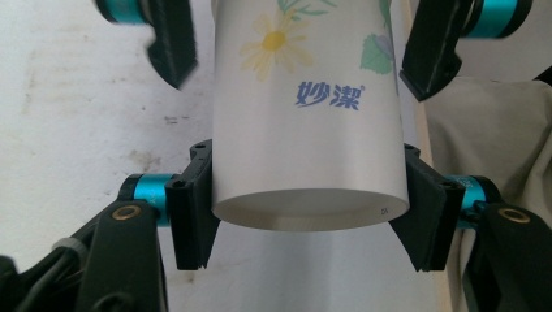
At what distance from the camera does pixel x=302, y=280 appear? 16 centimeters
Work out how far pixel x=236, y=176 is from the camera's viewpoint. 6 centimeters
What is the distance between the camera and pixel x=238, y=68? 7 centimeters
What depth would a depth sensor at the camera report for pixel x=543, y=150? 32 centimeters
